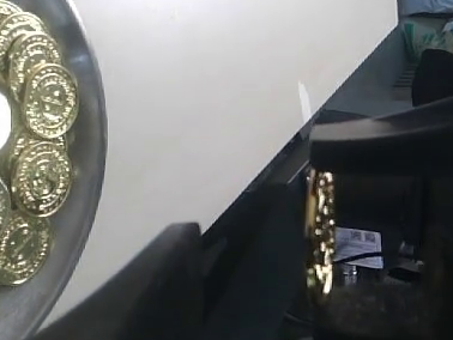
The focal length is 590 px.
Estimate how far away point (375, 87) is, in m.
3.315
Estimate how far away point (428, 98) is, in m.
1.717
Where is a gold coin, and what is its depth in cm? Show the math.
Position in the image: (50, 97)
Opposite edges: (50, 64), (50, 138)
Apparent size = 138 - 64 = 74 px
Physical size ~ 3.3 cm
Distance from the camera = focal length * physical size / apparent size = 590 * 3.3 / 74 = 26.3 cm
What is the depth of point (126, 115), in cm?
33.3
